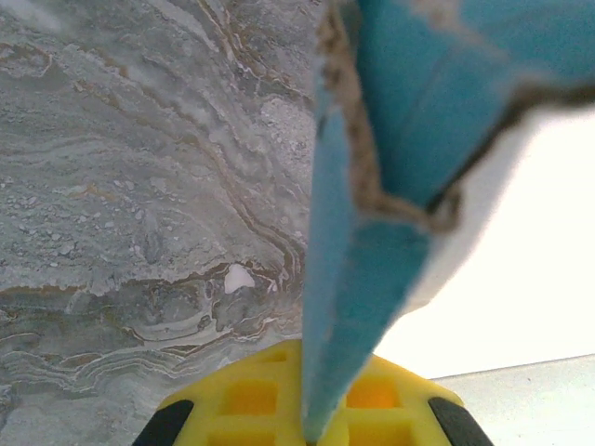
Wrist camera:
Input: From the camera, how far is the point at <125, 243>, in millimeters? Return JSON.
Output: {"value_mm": 196}
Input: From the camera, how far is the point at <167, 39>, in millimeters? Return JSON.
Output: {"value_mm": 217}
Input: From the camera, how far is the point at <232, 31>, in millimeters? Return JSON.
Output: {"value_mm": 245}
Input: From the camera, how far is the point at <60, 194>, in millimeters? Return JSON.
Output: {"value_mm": 179}
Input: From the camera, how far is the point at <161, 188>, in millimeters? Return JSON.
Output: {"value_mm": 210}
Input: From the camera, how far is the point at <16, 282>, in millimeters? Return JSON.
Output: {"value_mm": 167}
